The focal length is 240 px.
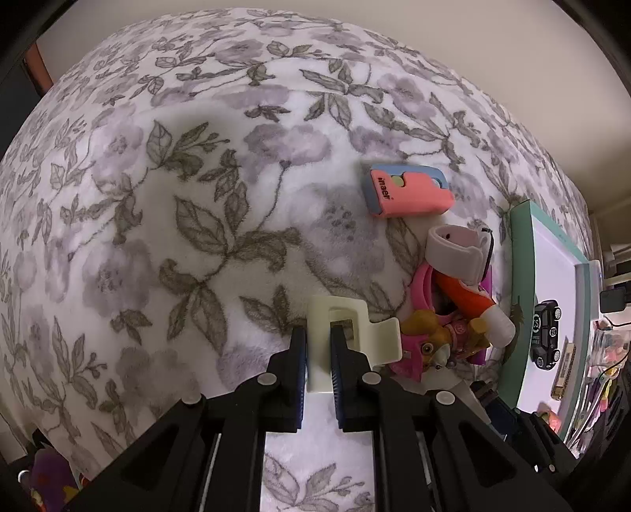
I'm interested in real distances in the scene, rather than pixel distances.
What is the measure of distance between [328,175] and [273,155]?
4.4cm

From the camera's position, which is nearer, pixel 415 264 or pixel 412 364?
pixel 412 364

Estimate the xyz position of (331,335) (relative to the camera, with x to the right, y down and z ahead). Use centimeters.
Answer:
(0.8, 3.0, 11.0)

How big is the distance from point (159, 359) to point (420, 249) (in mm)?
200

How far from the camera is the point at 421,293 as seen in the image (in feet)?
0.489

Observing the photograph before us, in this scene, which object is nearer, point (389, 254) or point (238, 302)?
point (238, 302)

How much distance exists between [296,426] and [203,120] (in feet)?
0.728

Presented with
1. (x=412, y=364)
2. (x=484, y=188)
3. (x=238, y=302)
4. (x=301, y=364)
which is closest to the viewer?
(x=301, y=364)

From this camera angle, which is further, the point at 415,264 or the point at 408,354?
the point at 415,264

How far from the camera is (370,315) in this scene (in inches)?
6.08

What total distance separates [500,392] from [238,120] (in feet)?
1.099

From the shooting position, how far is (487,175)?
202mm

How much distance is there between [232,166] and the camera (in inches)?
6.26

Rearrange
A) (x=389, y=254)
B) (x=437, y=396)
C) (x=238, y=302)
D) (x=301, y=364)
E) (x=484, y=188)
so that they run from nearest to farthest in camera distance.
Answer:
1. (x=437, y=396)
2. (x=301, y=364)
3. (x=238, y=302)
4. (x=389, y=254)
5. (x=484, y=188)

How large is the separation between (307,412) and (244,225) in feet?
0.421

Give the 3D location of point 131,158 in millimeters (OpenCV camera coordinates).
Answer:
(-157, -96, 146)

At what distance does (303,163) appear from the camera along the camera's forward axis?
0.550 ft

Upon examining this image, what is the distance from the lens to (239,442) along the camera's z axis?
0.049 metres

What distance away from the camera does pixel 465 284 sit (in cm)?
13.1

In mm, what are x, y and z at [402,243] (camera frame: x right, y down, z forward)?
(64, -20, 168)

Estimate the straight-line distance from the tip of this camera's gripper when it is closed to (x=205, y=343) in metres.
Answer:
0.068

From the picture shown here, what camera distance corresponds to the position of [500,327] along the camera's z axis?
0.352 feet

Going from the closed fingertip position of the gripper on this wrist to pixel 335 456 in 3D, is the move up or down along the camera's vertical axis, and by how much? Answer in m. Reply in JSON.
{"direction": "down", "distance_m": 0.094}

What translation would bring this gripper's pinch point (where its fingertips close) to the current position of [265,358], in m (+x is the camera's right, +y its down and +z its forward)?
(-0.030, 0.019, 0.009)

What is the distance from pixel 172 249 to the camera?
0.464 feet

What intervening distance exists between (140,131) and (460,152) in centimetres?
31.6

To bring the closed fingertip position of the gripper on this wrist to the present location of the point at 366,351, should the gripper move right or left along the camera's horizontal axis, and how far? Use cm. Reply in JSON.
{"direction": "right", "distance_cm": 2.8}
